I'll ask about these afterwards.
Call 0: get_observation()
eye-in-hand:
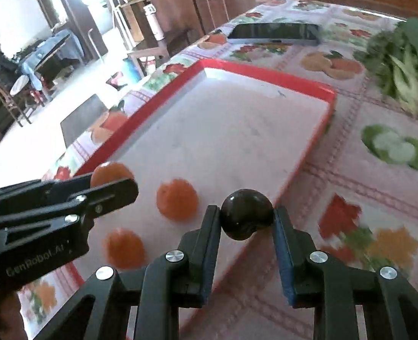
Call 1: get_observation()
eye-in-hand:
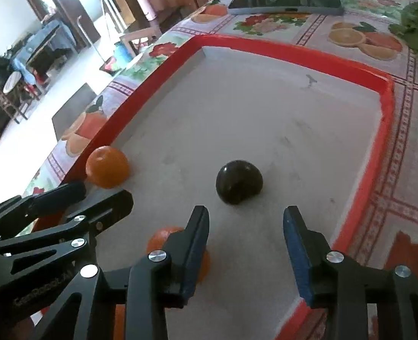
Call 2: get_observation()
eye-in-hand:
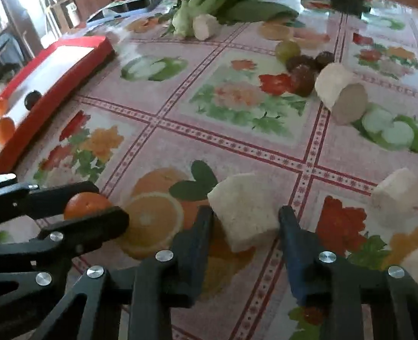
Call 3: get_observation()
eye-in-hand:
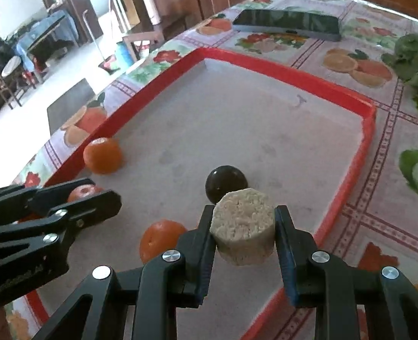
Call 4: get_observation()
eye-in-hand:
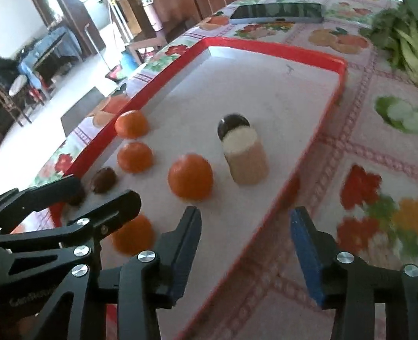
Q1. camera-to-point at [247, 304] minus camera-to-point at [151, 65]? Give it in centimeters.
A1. -20.0

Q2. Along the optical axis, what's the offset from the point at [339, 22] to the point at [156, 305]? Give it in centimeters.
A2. -20.3

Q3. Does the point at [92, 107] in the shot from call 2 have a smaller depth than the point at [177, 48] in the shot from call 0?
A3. yes

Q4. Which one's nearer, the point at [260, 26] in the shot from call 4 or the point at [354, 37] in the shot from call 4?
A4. point at [354, 37] in the shot from call 4

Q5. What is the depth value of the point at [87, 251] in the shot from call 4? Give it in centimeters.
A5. 8.5

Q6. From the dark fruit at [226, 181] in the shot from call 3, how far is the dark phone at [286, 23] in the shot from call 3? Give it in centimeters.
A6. 27.3

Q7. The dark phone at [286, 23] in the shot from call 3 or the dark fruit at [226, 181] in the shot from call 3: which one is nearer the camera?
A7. dark fruit

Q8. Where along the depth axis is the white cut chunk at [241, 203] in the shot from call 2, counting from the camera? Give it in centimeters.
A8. 11.3

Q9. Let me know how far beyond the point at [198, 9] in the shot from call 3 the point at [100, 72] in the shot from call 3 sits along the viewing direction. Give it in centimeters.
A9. 89.5

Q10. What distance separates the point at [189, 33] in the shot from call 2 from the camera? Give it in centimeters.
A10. 24.0

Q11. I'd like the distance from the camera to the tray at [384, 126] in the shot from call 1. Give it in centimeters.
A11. 10.7

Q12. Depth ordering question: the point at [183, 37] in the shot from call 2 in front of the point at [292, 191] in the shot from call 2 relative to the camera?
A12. no

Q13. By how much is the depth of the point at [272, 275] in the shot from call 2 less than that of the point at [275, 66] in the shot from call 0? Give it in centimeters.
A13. 19.0

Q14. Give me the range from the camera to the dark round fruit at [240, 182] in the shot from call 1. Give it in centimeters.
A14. 13.3

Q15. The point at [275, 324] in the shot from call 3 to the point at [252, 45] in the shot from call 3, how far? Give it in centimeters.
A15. 30.8

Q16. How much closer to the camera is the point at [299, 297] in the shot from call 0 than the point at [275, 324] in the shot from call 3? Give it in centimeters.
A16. 5.2

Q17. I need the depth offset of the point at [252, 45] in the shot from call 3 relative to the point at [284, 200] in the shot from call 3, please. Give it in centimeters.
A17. 12.3

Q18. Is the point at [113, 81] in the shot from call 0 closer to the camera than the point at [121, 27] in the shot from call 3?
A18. no

